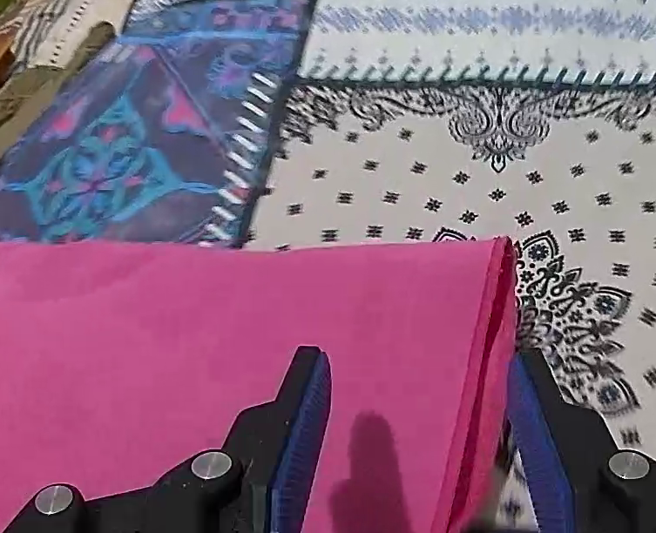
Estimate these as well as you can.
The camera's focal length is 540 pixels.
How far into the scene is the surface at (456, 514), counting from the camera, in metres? 0.135 meters.
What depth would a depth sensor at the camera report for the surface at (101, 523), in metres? 0.075 meters.
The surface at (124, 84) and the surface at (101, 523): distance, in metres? 0.288 meters.
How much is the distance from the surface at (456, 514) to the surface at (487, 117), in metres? 0.182 meters.
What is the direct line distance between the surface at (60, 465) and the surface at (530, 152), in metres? 0.223 meters.
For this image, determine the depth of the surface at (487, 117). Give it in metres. 0.243 meters.
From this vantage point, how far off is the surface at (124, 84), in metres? 0.304 meters.
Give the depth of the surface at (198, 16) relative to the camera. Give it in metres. 0.310 meters.
